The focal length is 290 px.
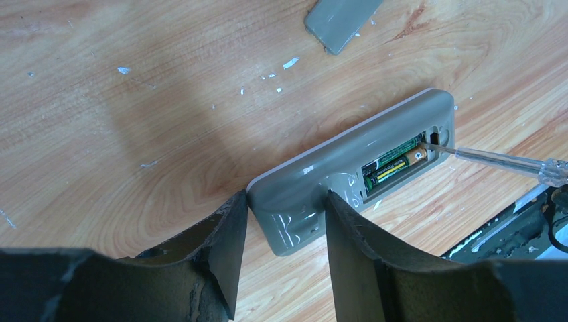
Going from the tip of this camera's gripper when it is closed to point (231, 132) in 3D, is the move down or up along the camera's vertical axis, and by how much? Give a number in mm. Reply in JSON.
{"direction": "up", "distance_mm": 32}

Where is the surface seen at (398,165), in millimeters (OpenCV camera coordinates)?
(61, 1, 163)

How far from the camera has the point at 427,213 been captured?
0.744 ft

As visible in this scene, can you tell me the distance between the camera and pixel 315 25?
0.131 m

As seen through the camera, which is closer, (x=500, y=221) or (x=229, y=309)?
(x=229, y=309)

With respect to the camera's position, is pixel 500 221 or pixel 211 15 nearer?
pixel 211 15

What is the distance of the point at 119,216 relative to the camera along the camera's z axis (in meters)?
0.130

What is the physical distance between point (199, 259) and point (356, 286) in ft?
0.144

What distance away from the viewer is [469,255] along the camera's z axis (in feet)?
0.931

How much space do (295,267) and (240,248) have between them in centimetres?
8.4

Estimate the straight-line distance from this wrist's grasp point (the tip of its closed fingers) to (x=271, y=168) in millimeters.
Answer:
18

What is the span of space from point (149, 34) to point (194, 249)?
0.276 feet

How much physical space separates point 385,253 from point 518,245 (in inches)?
13.27

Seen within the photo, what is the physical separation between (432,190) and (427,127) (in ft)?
0.250

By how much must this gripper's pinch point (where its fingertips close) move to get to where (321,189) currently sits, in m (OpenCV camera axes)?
(0.018, -0.004, -0.002)

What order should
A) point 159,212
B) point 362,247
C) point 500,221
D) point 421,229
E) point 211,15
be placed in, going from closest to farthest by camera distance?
point 362,247, point 211,15, point 159,212, point 421,229, point 500,221

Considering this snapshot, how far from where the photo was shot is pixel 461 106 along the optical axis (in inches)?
7.74

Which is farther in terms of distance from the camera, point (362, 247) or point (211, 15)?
point (211, 15)

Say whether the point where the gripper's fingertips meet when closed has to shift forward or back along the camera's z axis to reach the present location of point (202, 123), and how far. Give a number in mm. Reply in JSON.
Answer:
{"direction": "back", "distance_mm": 20}

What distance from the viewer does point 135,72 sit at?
0.112 meters

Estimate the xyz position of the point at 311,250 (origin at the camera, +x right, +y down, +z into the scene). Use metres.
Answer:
(0.014, 0.056, 0.189)

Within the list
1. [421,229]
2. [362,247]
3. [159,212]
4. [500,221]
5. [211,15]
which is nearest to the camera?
[362,247]

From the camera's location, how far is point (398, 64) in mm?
162

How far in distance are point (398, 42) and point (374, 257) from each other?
12.9 cm

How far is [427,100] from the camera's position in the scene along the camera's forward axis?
0.161 meters

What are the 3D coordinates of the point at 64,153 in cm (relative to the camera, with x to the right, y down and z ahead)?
(-8.8, -0.4, 11.2)

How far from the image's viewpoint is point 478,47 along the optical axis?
18.2 centimetres
